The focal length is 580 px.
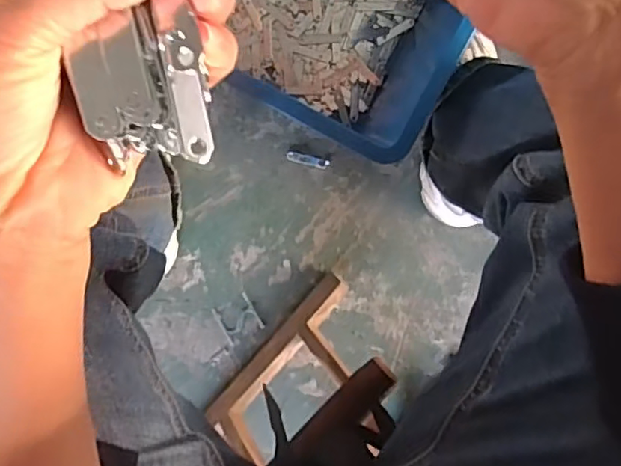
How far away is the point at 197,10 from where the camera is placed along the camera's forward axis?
0.148 metres

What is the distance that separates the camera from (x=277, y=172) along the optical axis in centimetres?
71.6

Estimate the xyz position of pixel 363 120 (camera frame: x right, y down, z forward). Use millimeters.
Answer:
(65, -138, 697)

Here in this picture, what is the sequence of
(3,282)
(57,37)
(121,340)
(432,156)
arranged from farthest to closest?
(432,156)
(121,340)
(3,282)
(57,37)

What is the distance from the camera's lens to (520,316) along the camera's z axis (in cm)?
34.3

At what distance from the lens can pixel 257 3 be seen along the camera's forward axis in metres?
0.652

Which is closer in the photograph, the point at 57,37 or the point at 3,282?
the point at 57,37

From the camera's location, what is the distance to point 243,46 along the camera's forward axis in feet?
2.170

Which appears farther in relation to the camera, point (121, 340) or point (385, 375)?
point (385, 375)

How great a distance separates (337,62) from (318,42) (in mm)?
33

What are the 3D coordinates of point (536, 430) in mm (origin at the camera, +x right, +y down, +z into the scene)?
(122, 105, 332)

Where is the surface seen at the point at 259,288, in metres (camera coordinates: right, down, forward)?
(-0.064, 0.066, 0.746)

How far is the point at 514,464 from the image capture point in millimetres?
346

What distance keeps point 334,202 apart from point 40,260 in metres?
0.571

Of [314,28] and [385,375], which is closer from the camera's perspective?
[385,375]

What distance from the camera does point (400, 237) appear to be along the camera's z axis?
74.3 cm

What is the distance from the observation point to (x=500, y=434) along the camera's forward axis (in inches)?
13.93

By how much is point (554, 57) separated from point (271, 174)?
22.21 inches

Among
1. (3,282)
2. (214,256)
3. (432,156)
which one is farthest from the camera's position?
(214,256)

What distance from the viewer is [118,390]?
299 millimetres

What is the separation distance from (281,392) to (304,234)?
0.205 m

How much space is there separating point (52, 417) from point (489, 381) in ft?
0.820

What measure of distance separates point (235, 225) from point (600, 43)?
601 millimetres
